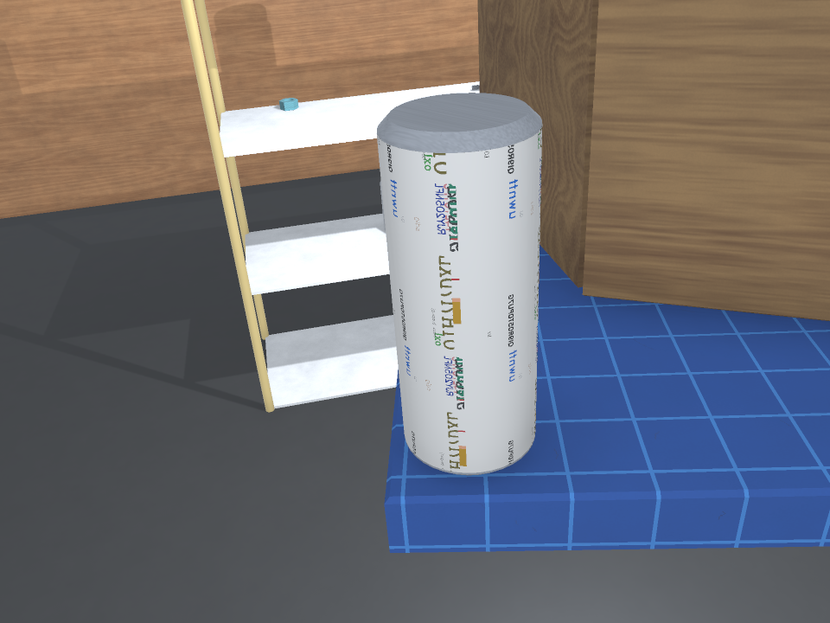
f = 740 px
**Question:** Report the depth value at the can near (x=464, y=274).
**Answer:** 237 millimetres.

**Question:** Depth of the surface at (x=515, y=40) minus depth of the surface at (x=504, y=447)?
**Answer:** 162 millimetres.

**Question:** how far away is the surface at (x=161, y=335) from the camera in this shot
**Answer:** 1815 millimetres.

**Question:** please estimate depth for the surface at (x=454, y=281)
**Answer:** 238 millimetres.

**Question:** please estimate depth for the surface at (x=3, y=308)
**Answer:** 1990 millimetres.

**Question:** farther from camera: the surface at (x=134, y=538) than the surface at (x=646, y=138)?
**Answer:** Yes.

**Question:** Next, the distance between the surface at (x=454, y=281) and the surface at (x=504, y=447).
**Answer:** 74 millimetres.

**Question:** Determine the distance from the can near (x=464, y=274) to the surface at (x=515, y=40).
**Answer:** 254 millimetres.

